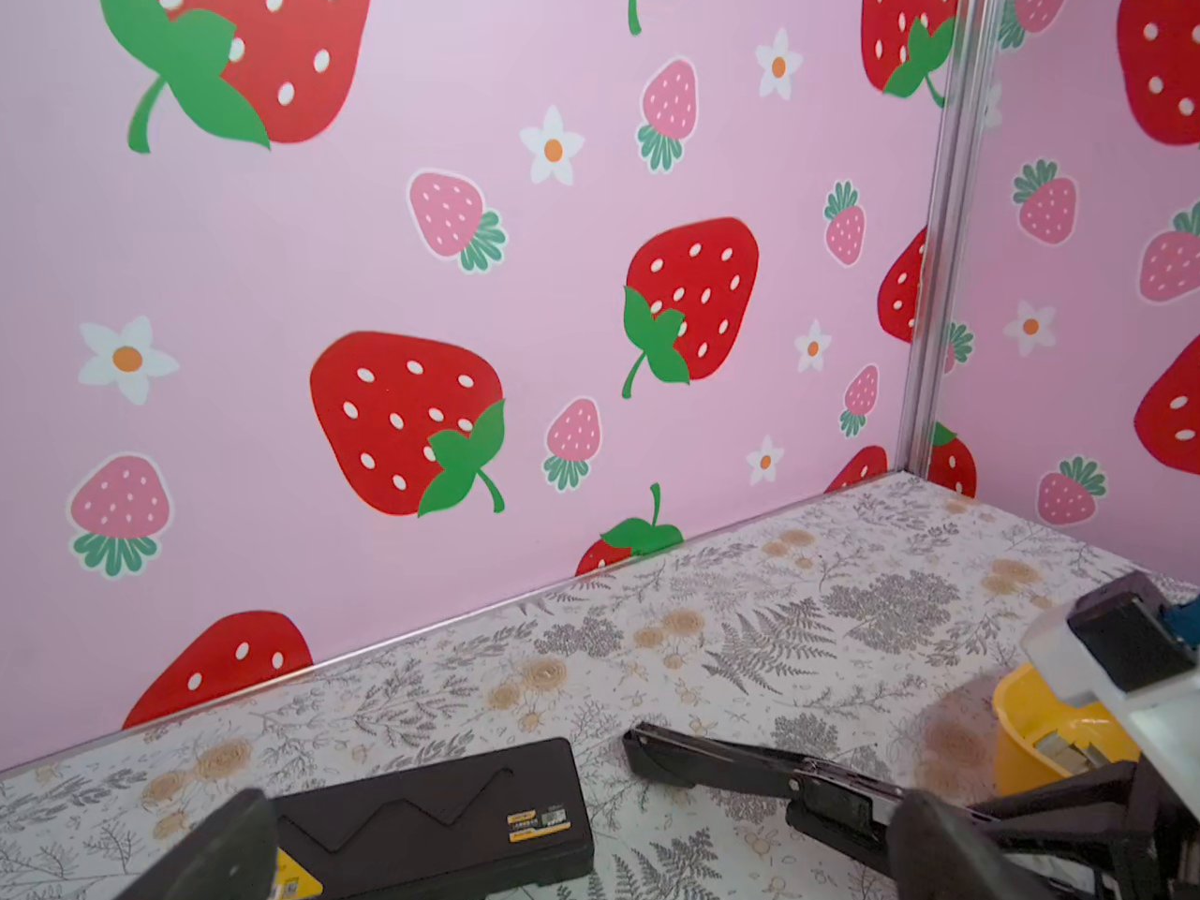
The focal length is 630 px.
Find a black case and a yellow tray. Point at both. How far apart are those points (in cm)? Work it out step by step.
Black case: at (409, 842), depth: about 39.5 cm
Yellow tray: at (1028, 709), depth: about 45.2 cm
Difference in the image plane: about 43.3 cm
Depth difference = 45.2 - 39.5 = 5.7 cm
Total distance = sqrt(difference in the image plane^2 + depth difference^2) = sqrt(43.3^2 + 5.7^2) = 43.7 cm
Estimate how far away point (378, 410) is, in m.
0.584
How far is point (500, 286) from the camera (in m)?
0.603
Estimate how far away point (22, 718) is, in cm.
51.4
